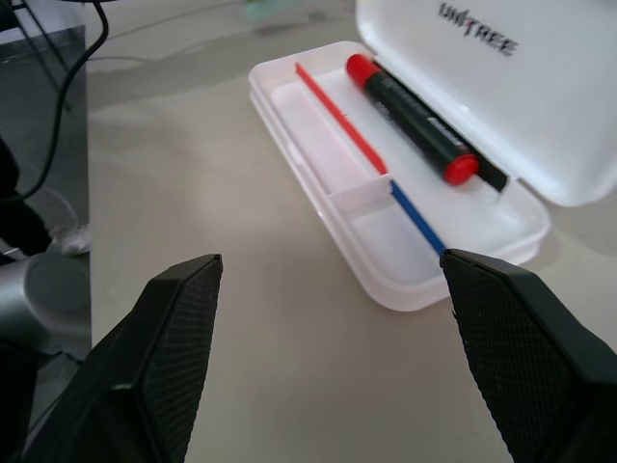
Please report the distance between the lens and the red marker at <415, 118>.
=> About 0.212 m
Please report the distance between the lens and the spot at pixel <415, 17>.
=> About 0.215 m
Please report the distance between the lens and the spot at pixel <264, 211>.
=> About 0.205 m
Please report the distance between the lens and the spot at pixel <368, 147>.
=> About 0.209 m
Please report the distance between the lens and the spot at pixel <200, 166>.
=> About 0.234 m
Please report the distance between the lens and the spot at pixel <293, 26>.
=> About 0.344 m
